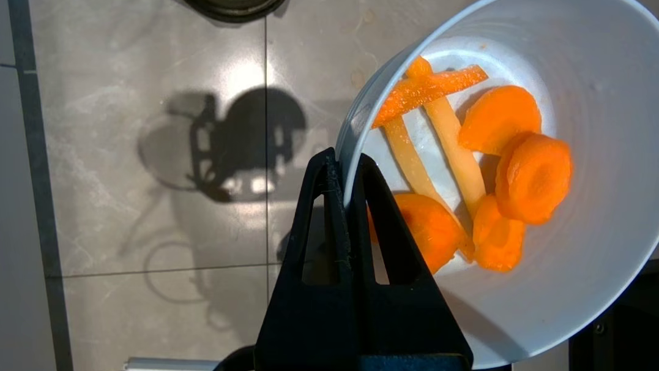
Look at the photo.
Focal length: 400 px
3D distance between pixel 160,89 and pixel 0,138:
24 cm
3D dist pixel 297,35 to pixel 634,149:
63 cm
distance pixel 250,68 to pixel 620,68:
62 cm
distance camera to pixel 634,149:
14 cm
sensor-to-pixel 160,89 distance:
65 cm
estimated depth of pixel 620,68:
12 cm
depth at pixel 250,68:
68 cm
depth to pixel 149,98:
65 cm
